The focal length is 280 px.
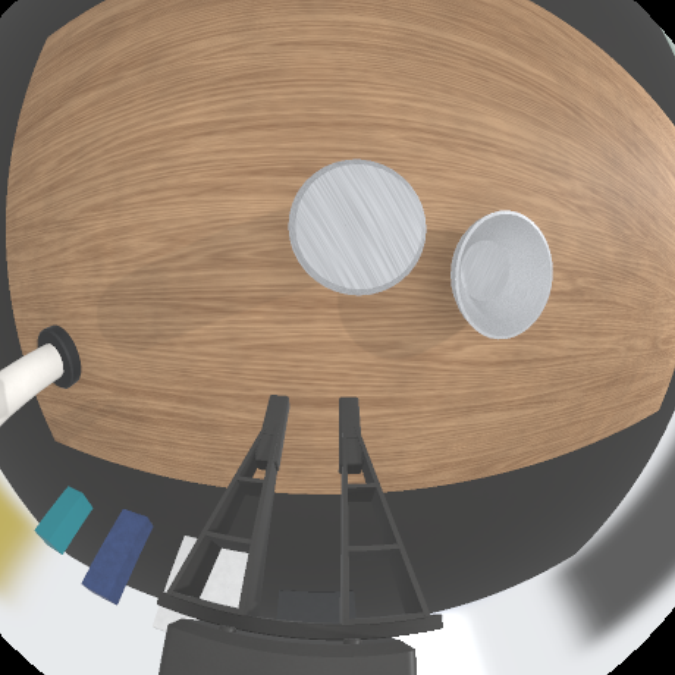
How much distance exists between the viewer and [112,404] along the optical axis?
28.3cm

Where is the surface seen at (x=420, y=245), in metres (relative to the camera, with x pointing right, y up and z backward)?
(0.045, 0.048, -0.139)

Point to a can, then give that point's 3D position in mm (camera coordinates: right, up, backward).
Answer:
(357,226), at (10, 56, -133)

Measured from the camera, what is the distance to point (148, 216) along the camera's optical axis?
0.215 m

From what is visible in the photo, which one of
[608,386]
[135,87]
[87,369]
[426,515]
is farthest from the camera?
[426,515]

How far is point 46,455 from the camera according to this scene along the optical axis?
1.189 m

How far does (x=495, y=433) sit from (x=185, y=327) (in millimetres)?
406

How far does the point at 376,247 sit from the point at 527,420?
360mm

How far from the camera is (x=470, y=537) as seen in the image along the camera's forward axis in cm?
157.8

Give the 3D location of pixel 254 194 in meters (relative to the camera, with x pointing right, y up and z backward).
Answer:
(-0.074, 0.128, -0.219)

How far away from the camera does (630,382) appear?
1.115ft

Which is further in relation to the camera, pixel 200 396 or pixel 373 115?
pixel 200 396

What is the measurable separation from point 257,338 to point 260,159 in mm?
171

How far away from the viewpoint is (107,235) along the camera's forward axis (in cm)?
21.6

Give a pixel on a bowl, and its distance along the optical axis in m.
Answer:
(502,275), 0.253 m

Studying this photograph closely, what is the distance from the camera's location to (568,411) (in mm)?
335

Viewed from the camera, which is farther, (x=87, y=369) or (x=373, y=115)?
(x=87, y=369)

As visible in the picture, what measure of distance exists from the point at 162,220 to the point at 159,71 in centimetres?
18.8

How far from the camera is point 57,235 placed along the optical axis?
204 millimetres
